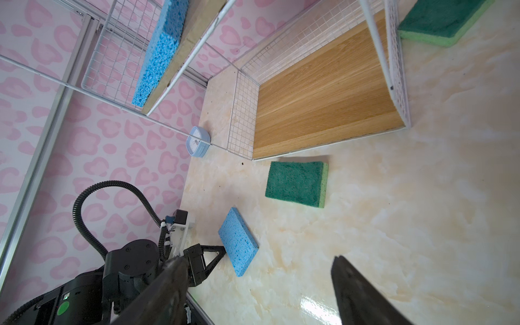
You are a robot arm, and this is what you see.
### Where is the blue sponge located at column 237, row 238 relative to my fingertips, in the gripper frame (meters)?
Left 0.049 m; down 0.233 m; forward 0.230 m.

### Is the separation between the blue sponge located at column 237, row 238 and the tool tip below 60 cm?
Yes.

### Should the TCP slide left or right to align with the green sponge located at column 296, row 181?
Right.

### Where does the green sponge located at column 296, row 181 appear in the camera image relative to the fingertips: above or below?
Above.

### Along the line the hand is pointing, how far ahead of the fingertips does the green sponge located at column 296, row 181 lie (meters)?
Around 0.211 m.

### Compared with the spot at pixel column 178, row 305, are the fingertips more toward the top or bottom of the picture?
Top.

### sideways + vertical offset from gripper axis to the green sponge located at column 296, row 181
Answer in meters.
Right 0.066 m; down 0.081 m.

